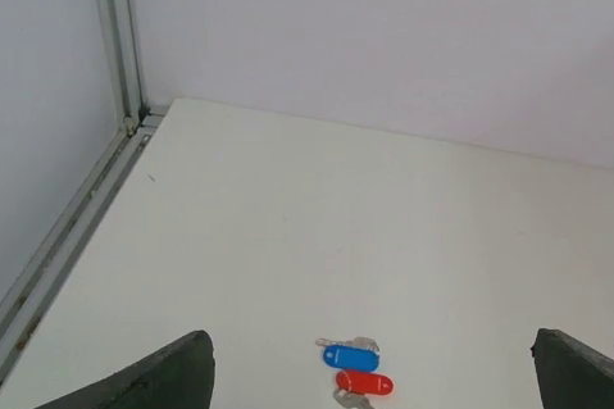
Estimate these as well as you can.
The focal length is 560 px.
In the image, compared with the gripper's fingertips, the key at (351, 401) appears lower.
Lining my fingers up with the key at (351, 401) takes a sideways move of 21 mm left.
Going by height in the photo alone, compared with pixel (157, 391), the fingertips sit higher.
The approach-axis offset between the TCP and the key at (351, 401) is 127 mm.
